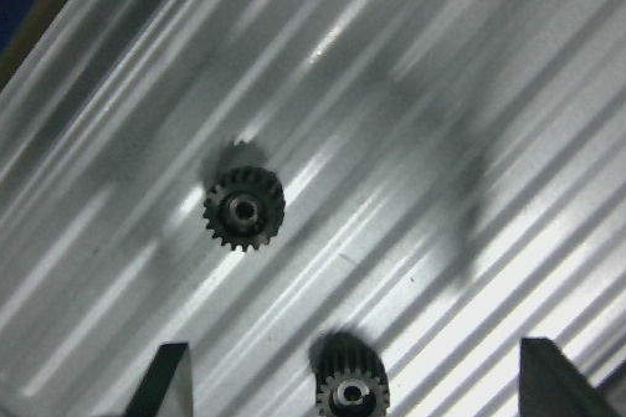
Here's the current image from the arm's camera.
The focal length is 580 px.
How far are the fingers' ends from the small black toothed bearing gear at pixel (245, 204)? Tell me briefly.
I estimate 0.052 m.
